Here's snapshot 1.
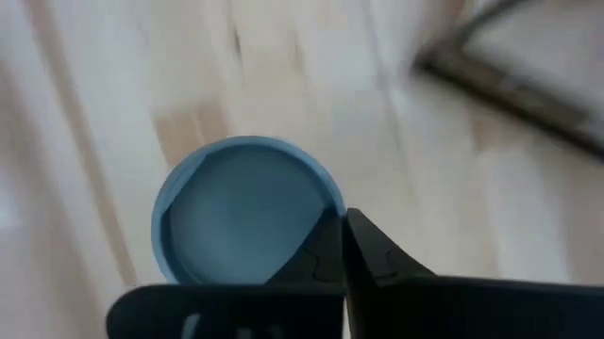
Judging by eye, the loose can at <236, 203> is 11.6 centimetres from the camera.
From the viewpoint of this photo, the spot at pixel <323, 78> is 17.6 centimetres away.
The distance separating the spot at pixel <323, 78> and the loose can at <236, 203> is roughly 9.6 centimetres.
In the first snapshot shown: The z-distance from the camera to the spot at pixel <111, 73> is 16.6 centimetres.
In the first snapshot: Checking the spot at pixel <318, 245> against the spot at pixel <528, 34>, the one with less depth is the spot at pixel <318, 245>.
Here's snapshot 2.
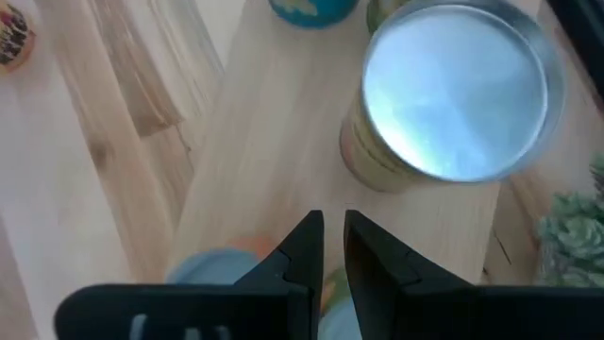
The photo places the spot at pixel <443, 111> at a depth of 10.8 centimetres.
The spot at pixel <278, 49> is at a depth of 21.4 centimetres.
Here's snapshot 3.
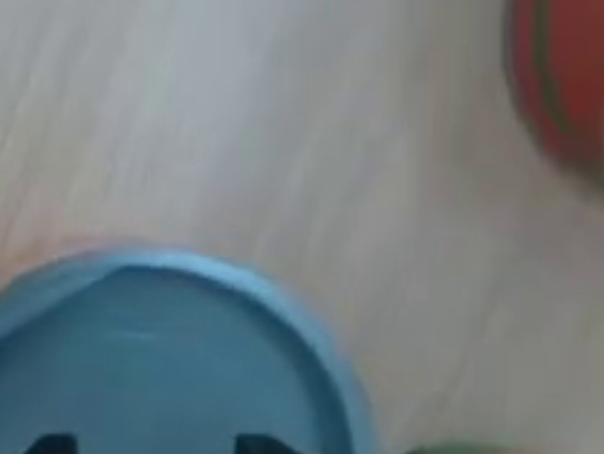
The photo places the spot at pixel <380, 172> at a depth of 18.7 centimetres.
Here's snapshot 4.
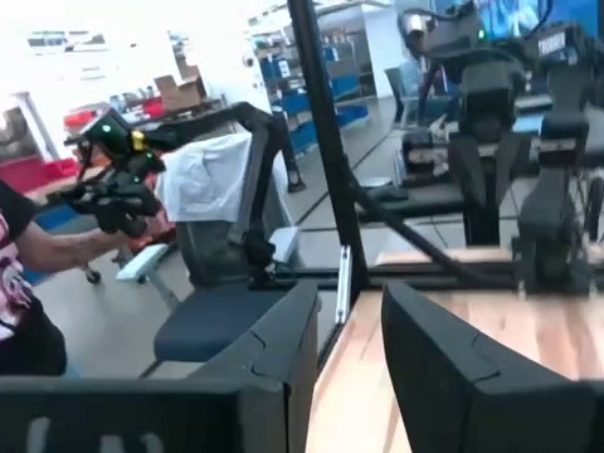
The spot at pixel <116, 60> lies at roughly 495.8 centimetres from the camera.
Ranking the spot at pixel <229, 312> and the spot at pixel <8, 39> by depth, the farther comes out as the spot at pixel <8, 39>.
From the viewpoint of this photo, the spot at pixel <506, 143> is 43.2 centimetres away.
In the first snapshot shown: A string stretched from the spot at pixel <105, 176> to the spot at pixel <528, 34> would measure 26.0 centimetres.
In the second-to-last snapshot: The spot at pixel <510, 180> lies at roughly 19.4 centimetres from the camera.
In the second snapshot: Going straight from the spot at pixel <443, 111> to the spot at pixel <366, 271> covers 6.4 centimetres.
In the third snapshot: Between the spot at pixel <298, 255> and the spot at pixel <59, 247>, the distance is 4.6 centimetres.
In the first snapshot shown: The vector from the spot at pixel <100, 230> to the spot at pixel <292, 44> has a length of 15.3 centimetres.
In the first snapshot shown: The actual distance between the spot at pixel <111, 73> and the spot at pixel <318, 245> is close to 16.0 centimetres.
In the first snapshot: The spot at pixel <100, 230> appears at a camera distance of 17.3 centimetres.
